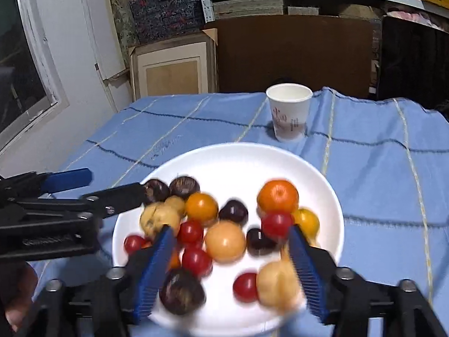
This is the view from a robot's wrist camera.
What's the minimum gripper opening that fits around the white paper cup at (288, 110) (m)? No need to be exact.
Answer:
~0.06 m
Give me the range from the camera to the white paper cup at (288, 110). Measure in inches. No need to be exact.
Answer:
~13 in
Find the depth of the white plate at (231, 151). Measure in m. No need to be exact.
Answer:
~0.33 m
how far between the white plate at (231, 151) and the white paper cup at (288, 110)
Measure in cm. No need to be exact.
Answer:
~11 cm
